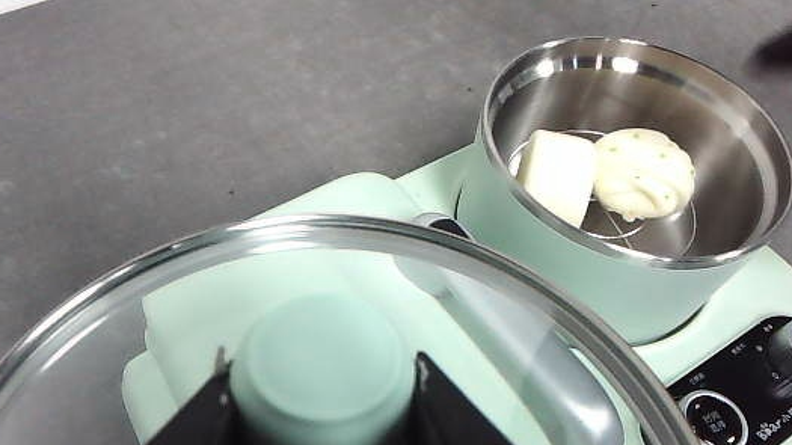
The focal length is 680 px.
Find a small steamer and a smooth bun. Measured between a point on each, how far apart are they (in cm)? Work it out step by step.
Small steamer: pixel (631, 178), depth: about 37.6 cm
Smooth bun: pixel (557, 175), depth: about 36.1 cm
Difference in the image plane: about 4.5 cm
Depth difference = 37.6 - 36.1 = 1.5 cm
Total distance = sqrt(difference in the image plane^2 + depth difference^2) = sqrt(4.5^2 + 1.5^2) = 4.7 cm
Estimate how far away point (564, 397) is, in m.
0.289
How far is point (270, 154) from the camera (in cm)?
53.0
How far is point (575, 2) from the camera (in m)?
0.656
